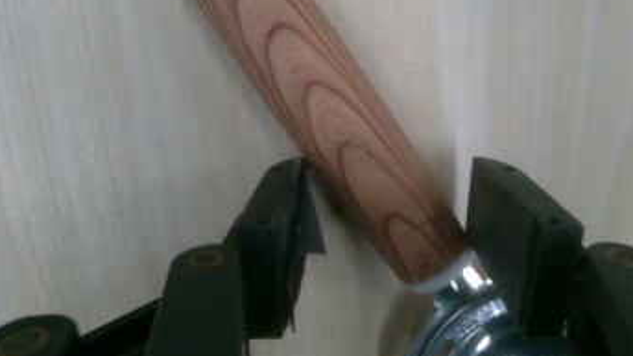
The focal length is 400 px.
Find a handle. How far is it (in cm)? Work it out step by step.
Location: (285, 47)
Opposite edges: (281, 121), (358, 67)
Span in the image = sqrt((358 - 281)^2 + (121 - 67)^2) = 94 px
Physical span: about 2.3 cm
Distance = focal length * physical span / span in the image = 400 * 2.3 / 94 = 9.8 cm
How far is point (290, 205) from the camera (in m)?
0.077
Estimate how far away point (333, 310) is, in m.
0.124
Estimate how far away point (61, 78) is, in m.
0.098
